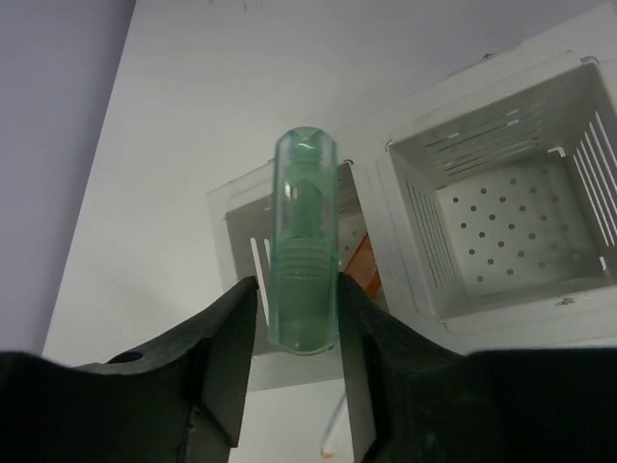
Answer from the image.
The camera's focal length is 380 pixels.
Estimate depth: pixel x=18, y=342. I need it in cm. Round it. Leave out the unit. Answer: 51
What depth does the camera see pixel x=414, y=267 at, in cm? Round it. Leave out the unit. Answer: 15
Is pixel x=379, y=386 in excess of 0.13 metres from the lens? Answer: No
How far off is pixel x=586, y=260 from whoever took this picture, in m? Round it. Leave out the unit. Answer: 0.21
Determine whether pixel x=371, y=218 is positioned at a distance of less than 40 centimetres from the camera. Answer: Yes
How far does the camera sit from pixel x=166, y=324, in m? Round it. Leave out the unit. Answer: 0.40
